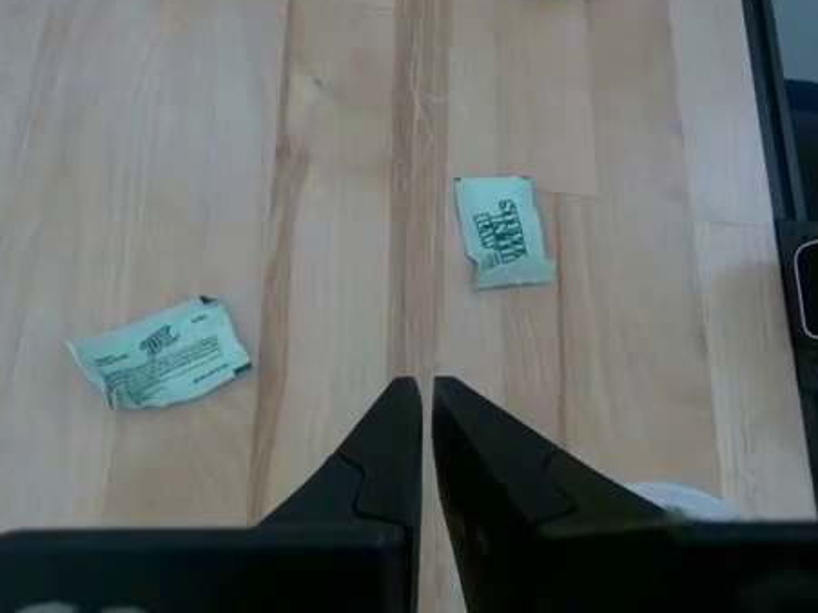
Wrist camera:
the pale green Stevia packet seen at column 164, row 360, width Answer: 0.031 m
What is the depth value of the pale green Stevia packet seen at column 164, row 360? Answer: 0.203 m
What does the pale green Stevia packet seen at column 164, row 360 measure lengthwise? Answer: 0.048 m
